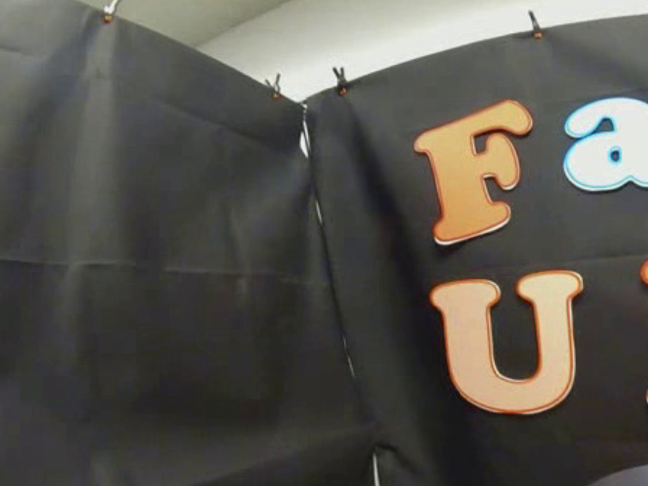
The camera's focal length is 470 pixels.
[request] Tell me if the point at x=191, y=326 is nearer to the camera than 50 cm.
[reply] no
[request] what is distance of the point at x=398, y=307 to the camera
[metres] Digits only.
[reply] 1.114
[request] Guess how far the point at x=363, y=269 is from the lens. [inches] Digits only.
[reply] 45.7
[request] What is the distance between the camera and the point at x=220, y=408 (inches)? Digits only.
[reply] 29.5
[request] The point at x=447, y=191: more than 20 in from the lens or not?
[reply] yes
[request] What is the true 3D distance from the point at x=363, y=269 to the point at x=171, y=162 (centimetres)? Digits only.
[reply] 56.3
